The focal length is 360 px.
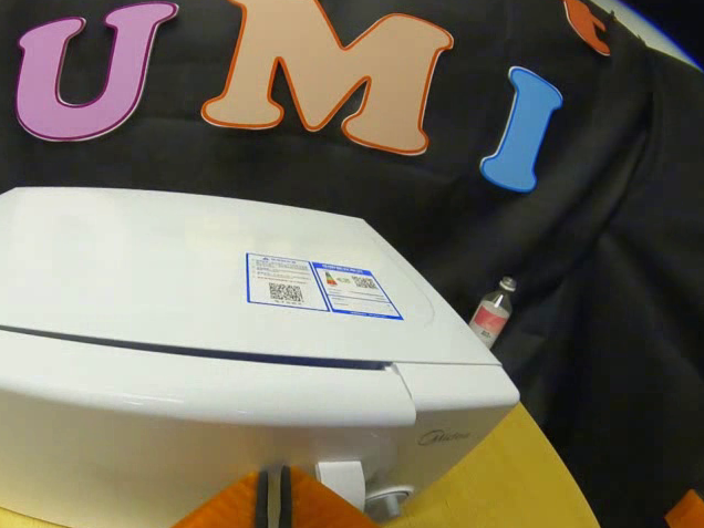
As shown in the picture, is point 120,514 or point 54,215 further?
point 54,215

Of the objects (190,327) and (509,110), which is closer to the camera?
(190,327)

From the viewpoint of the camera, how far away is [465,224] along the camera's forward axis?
655mm

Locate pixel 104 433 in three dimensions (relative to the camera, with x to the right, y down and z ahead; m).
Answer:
(-0.088, 0.068, 0.091)

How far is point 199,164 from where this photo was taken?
1.693 ft

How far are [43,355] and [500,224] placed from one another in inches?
28.35

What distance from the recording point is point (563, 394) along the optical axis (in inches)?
31.17

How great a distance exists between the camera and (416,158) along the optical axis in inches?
22.70

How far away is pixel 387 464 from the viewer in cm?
15.0

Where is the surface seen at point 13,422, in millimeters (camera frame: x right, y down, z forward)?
(-132, 67, 77)

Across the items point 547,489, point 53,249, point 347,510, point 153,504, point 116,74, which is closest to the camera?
point 347,510

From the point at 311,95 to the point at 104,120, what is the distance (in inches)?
13.48

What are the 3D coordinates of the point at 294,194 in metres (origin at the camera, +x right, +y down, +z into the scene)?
(-0.089, -0.132, 0.570)

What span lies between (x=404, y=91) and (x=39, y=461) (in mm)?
641

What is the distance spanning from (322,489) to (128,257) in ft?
0.54

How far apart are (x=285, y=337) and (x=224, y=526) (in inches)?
3.51

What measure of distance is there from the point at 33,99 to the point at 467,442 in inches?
31.88

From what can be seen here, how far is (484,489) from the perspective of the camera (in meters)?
0.34

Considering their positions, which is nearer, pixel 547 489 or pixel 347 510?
pixel 347 510

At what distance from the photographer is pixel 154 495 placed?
11.8 centimetres

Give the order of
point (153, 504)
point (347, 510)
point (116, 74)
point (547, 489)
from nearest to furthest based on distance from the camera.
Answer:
point (347, 510), point (153, 504), point (547, 489), point (116, 74)

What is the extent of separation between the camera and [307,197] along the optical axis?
57.5 centimetres

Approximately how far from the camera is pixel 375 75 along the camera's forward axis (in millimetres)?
495
